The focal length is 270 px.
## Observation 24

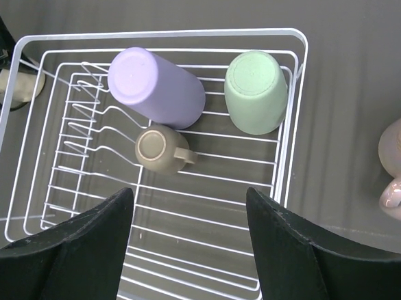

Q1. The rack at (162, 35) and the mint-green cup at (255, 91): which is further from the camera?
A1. rack

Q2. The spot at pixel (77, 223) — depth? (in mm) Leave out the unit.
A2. 91

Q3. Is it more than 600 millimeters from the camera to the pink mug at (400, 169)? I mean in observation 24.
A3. No.

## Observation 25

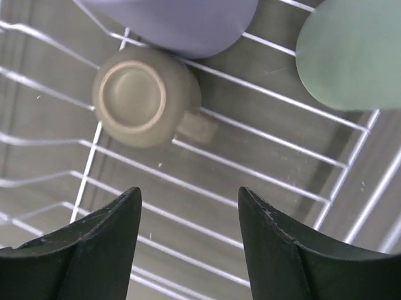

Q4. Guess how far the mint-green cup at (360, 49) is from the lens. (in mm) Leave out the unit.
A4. 110

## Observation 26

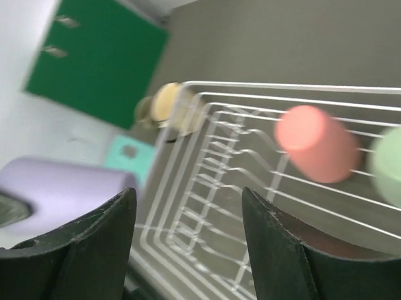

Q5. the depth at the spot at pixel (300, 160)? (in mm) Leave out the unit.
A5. 307

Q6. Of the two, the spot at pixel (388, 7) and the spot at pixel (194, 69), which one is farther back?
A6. spot at pixel (194, 69)

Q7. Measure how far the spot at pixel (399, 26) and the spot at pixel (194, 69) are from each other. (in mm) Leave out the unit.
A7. 409

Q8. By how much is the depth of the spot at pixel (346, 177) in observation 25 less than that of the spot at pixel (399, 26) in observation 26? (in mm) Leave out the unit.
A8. 161

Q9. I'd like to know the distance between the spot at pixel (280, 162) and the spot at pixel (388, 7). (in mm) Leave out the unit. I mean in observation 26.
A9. 270

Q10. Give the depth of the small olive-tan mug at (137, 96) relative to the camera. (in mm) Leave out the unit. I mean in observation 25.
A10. 153

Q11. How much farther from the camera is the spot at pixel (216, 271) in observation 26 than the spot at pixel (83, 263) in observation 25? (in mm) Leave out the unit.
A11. 381

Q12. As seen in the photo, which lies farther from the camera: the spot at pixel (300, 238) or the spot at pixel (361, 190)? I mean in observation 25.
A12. spot at pixel (361, 190)

